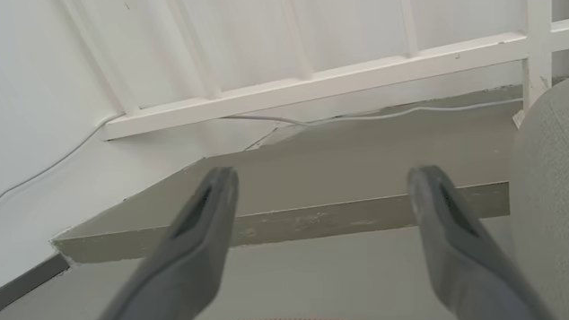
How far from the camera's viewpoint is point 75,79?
90.2cm

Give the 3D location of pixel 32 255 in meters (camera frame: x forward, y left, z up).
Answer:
(0.977, 0.538, -0.206)

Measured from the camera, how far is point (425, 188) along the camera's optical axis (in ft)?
0.318

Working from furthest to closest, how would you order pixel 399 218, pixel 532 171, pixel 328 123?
pixel 328 123 > pixel 399 218 > pixel 532 171

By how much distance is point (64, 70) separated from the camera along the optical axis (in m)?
0.885

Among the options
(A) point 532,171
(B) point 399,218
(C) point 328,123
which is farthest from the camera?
(C) point 328,123

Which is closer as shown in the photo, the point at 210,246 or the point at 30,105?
the point at 210,246

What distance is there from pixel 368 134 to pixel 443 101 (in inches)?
7.30

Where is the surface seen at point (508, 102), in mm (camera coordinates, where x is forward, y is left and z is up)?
(870, -463, 118)

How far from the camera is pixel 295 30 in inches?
30.73

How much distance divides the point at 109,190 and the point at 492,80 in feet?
2.907

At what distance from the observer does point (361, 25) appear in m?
0.982

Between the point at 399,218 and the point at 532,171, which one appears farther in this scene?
the point at 399,218

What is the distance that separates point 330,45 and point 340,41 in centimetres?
2.5

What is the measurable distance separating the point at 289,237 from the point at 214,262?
76.8 centimetres

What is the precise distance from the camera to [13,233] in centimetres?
94.0

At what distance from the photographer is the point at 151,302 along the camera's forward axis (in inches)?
2.99

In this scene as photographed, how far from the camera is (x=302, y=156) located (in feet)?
3.156

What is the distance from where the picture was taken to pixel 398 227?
78.3 cm

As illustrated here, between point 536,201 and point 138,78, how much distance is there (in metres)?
0.815

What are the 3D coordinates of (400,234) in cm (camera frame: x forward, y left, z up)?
(77.0, -20.8, -13.0)

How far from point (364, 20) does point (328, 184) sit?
0.398m
